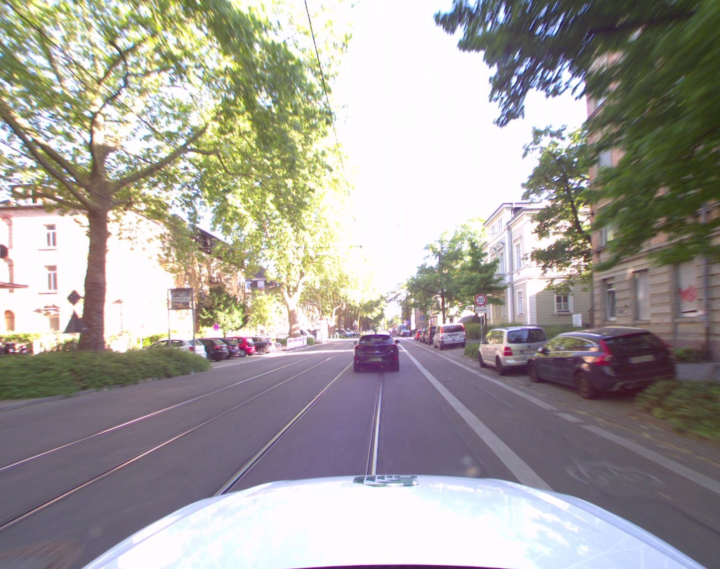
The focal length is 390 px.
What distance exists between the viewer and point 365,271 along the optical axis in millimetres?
74790

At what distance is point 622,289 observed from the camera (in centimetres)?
1720

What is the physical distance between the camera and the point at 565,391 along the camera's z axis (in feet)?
30.1

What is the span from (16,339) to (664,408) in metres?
40.4

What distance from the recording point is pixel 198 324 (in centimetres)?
4798

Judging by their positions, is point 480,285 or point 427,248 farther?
point 427,248

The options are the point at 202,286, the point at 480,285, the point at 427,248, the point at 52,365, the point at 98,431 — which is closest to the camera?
the point at 98,431

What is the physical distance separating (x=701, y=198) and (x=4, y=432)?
37.7ft

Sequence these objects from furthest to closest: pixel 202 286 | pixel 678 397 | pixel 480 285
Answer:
pixel 202 286 > pixel 480 285 > pixel 678 397

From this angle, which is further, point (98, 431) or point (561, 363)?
point (561, 363)

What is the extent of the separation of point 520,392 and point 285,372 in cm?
897

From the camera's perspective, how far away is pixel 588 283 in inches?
975

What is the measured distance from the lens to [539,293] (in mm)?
28636

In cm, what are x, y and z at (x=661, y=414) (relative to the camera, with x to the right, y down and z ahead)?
(487, 206, 586)

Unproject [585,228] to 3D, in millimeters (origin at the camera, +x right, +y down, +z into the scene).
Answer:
(4288, -1028, 7322)

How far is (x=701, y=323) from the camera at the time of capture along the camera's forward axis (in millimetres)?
12690

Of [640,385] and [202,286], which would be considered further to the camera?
[202,286]

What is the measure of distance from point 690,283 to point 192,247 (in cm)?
2455

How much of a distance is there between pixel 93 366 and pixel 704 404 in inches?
588

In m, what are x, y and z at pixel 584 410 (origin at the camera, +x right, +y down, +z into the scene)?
(4.48, 2.46, 7.33)

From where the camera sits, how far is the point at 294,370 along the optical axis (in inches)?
623

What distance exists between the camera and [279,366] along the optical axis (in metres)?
18.4

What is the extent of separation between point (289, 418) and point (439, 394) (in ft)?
12.3
